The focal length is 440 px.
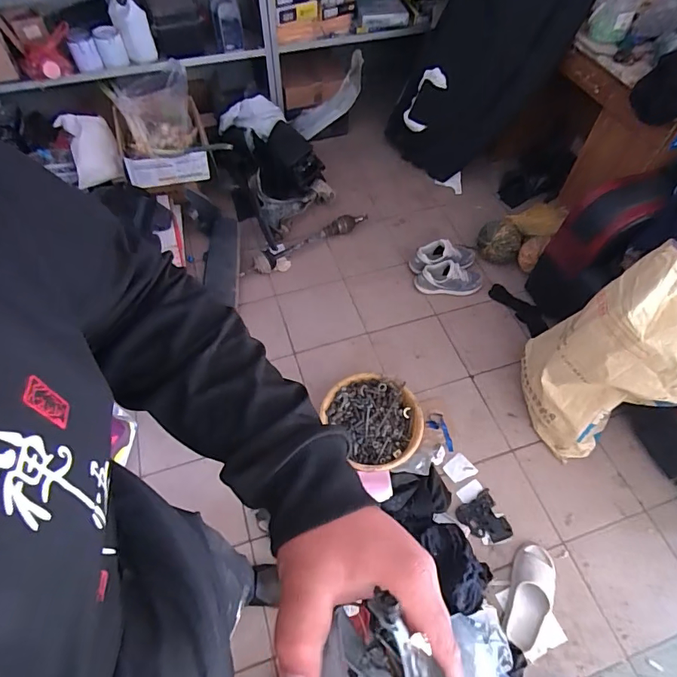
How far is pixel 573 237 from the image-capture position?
1.622m

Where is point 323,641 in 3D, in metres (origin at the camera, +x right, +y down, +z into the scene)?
(-0.008, 0.165, 0.240)

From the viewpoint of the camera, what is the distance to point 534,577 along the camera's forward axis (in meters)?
1.222

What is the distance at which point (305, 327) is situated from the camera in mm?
1844

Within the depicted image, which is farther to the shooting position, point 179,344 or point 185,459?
point 185,459

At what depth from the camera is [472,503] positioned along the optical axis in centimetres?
138.6

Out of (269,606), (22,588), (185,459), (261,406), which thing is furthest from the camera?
(185,459)

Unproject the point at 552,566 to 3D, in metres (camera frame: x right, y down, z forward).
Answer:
(0.606, 0.646, 1.250)

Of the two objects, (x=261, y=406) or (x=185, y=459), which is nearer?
(x=261, y=406)

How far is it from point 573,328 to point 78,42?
6.772ft

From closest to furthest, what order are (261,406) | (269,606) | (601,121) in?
(261,406) < (269,606) < (601,121)

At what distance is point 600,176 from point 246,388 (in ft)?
6.185

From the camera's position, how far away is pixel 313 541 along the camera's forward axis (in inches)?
10.78

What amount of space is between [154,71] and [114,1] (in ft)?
0.888

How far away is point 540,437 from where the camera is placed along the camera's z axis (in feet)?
4.896

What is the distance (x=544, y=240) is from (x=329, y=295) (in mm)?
894

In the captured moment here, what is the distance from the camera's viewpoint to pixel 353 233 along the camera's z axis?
1.926 meters

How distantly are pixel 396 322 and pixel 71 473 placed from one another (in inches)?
62.87

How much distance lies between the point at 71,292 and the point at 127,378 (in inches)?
4.06

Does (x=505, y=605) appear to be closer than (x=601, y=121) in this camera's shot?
Yes

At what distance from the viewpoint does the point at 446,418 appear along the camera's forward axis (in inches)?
61.09

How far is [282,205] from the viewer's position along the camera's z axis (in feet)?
6.365

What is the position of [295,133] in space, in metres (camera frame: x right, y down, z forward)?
(-0.188, -0.906, 1.944)
